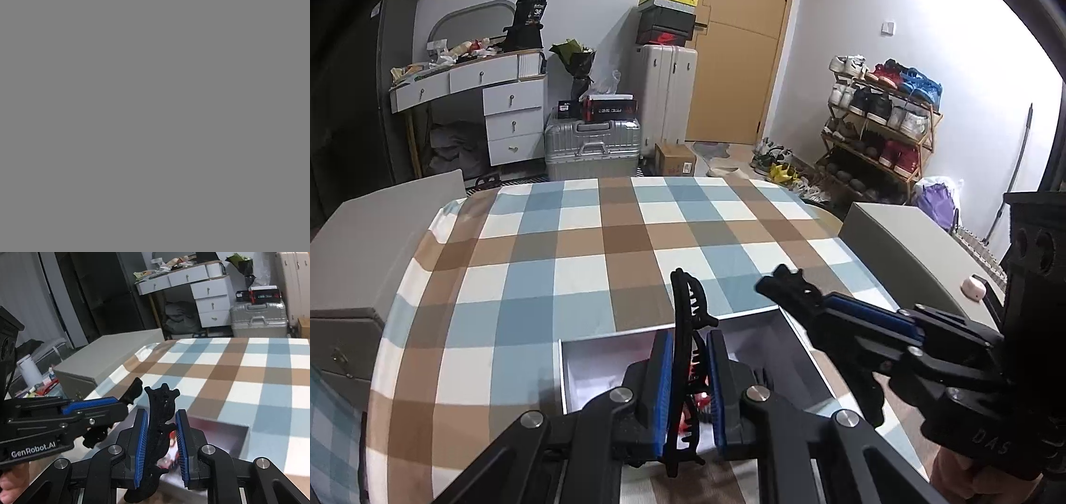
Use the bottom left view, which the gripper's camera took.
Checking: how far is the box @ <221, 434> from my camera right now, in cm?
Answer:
21 cm
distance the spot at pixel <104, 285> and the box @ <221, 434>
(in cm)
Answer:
225 cm
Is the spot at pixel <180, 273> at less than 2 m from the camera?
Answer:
yep
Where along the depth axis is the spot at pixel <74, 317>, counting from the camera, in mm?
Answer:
2681 mm
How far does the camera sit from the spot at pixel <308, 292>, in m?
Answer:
0.93 m
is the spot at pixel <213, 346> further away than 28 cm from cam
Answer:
yep
